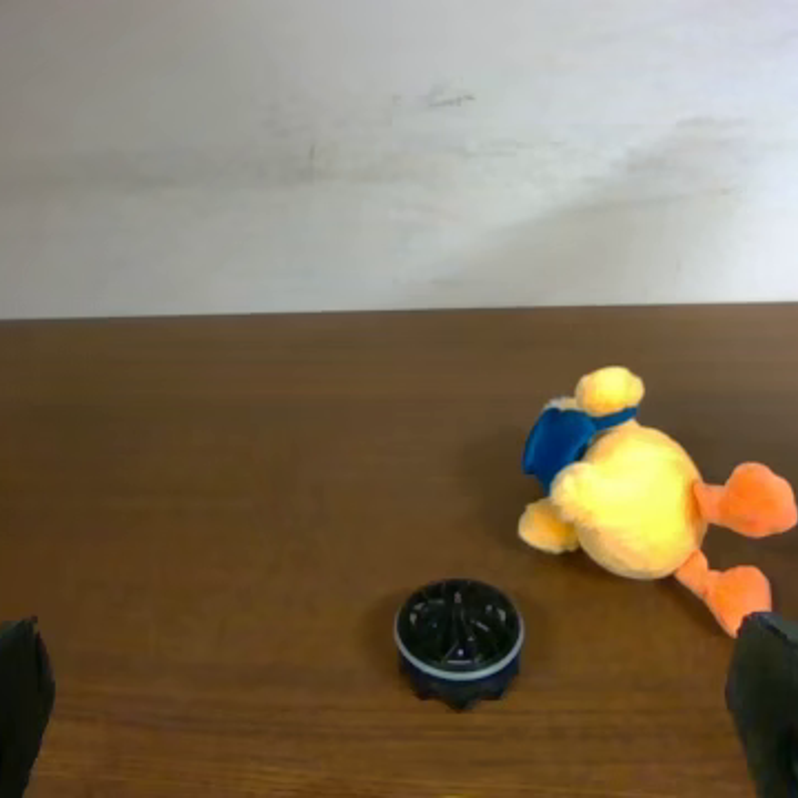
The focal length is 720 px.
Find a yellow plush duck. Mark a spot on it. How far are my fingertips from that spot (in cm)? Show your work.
Where the fingertips would meet: at (388, 655), depth ≈ 9.5 cm
Yellow plush duck: at (630, 506), depth ≈ 30.5 cm
Forward = object depth - fingertip depth = 30.5 - 9.5 = 21.0 cm
Right of the fingertips ≈ 10.1 cm
Down from the fingertips ≈ 1.1 cm
Distance = sqrt(forward^2 + right^2 + down^2) = sqrt(21.0^2 + 10.1^2 + 1.1^2) = 23.3 cm
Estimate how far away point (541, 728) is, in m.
0.273
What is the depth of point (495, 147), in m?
0.554
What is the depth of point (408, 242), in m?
0.600
